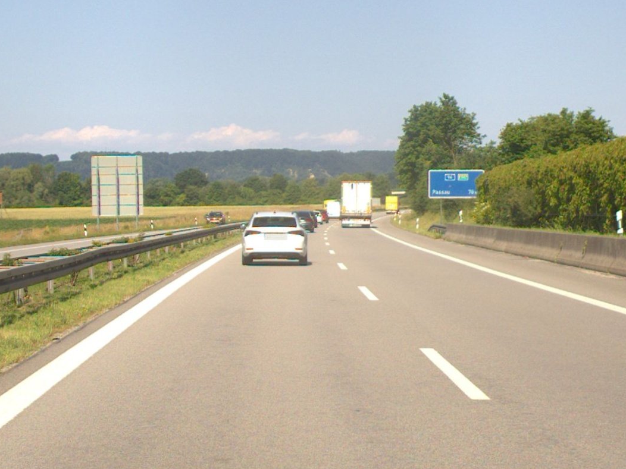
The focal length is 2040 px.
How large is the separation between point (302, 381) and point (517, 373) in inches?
90.9

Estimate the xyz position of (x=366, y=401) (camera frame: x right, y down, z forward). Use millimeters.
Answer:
(429, 1335, 16389)

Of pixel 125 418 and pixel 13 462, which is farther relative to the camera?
pixel 125 418

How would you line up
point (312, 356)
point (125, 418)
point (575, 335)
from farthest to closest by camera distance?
point (575, 335) → point (312, 356) → point (125, 418)

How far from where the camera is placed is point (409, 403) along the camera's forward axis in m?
16.1

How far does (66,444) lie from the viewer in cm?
1339

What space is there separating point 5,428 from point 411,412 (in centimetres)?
313

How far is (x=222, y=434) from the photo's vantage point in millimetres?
14147

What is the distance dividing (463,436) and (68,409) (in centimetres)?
338

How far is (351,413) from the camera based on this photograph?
15.4 m

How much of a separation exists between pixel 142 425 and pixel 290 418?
119 cm

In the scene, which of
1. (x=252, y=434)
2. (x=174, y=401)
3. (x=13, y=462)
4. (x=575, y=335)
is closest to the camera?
(x=13, y=462)

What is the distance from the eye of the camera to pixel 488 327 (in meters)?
26.0

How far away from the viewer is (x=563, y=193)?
78.1 m

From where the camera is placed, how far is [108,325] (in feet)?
86.0

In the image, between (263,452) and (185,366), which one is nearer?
(263,452)

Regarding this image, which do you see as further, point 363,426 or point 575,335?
point 575,335

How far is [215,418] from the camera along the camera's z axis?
593 inches

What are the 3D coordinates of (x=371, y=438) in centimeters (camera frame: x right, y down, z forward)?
(39, 137, 1377)

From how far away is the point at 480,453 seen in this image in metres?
12.9

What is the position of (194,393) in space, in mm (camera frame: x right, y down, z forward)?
(-985, 1322, 17040)

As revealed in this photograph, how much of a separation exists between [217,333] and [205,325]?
144 centimetres

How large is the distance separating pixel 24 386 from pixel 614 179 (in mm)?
48597
